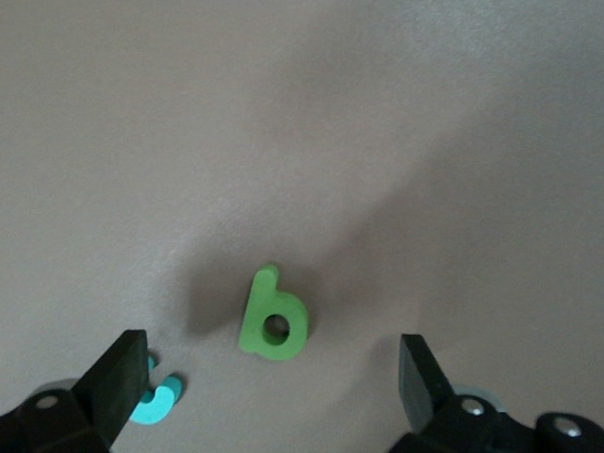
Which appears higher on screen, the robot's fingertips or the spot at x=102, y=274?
The spot at x=102, y=274.

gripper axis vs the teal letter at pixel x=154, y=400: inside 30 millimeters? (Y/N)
N.

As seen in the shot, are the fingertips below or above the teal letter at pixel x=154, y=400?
Above.

